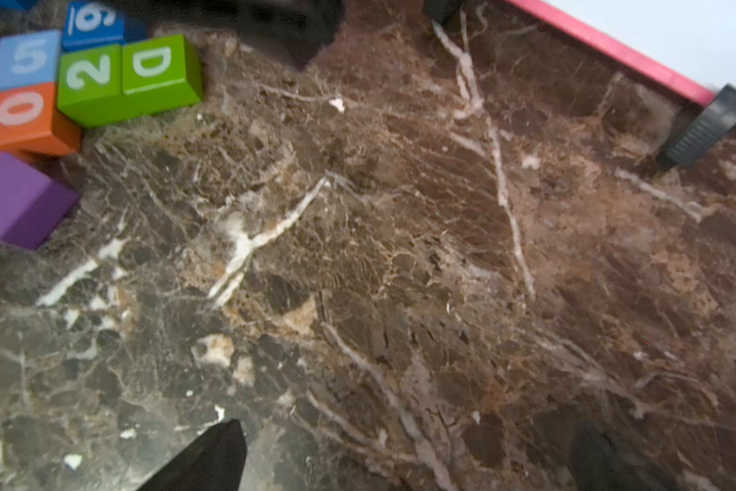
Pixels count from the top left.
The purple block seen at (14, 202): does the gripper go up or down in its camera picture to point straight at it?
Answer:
up
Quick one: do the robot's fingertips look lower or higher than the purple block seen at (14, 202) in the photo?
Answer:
lower
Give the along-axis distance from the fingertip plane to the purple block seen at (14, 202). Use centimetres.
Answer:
7.1 cm
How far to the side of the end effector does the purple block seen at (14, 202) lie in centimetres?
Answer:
16.3 cm to the left
